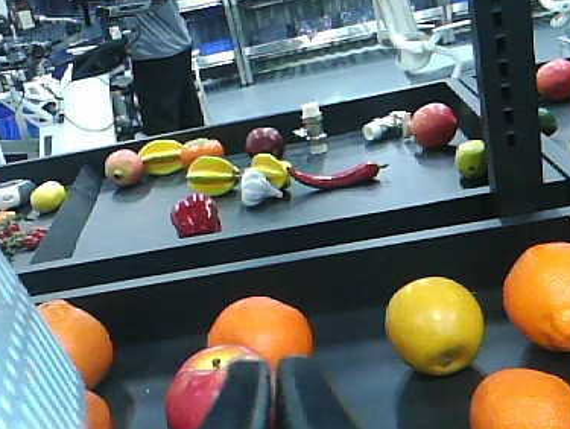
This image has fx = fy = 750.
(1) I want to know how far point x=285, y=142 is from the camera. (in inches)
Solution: 60.3 inches
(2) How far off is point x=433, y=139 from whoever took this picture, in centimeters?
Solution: 129.1 centimeters
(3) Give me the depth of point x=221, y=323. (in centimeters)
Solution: 69.5 centimeters
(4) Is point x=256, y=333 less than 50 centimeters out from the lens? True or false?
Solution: false
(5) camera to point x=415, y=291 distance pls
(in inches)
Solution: 26.4 inches
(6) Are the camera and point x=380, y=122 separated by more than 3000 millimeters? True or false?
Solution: false
